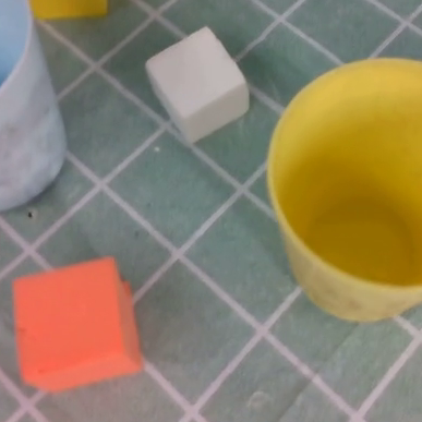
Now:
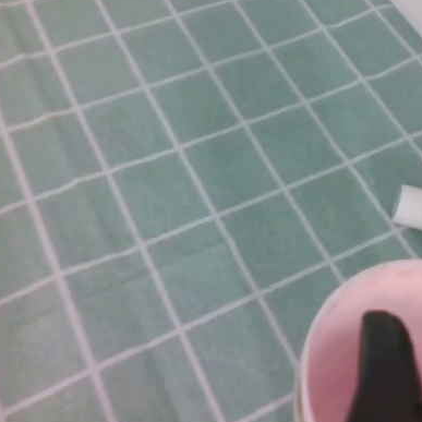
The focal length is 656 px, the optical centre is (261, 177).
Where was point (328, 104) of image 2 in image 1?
out of view
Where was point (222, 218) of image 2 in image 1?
out of view
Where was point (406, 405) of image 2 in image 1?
on the gripper
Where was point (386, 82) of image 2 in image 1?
out of view
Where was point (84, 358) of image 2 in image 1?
out of view
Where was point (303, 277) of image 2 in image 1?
out of view
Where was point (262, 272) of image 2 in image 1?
out of view
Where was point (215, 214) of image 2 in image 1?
out of view
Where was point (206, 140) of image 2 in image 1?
out of view
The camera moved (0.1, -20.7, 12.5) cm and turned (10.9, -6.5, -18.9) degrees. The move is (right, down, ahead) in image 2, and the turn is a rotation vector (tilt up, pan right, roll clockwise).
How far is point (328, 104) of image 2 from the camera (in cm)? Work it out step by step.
In image 1: out of view, so can't triangulate
Depth ≈ 40.5 cm
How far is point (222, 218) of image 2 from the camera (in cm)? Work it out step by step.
In image 1: out of view, so can't triangulate
Depth ≈ 35.1 cm
